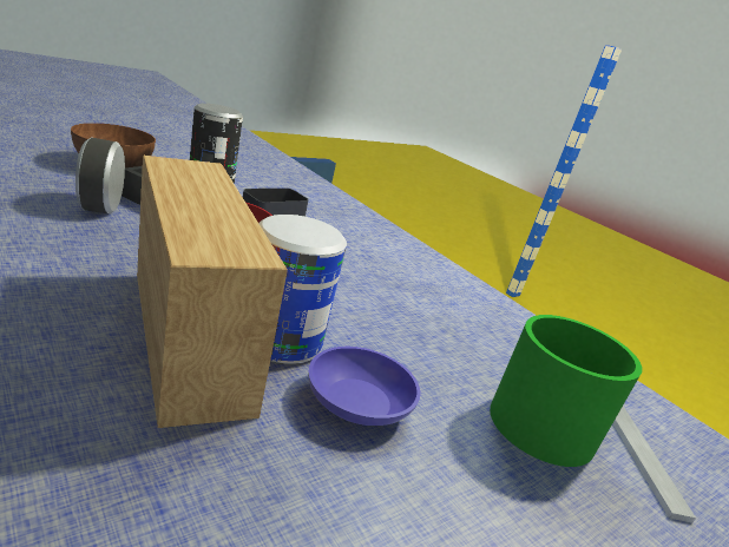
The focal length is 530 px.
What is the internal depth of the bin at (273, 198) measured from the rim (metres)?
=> 0.024 m.
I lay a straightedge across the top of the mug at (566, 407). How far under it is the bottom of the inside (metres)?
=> 0.077 m.
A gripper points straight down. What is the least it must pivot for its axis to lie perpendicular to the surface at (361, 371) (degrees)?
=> 35°.
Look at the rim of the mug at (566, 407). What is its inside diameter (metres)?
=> 0.080 m.
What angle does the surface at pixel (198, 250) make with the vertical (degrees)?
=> 90°.
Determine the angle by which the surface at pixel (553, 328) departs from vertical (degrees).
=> 0°.
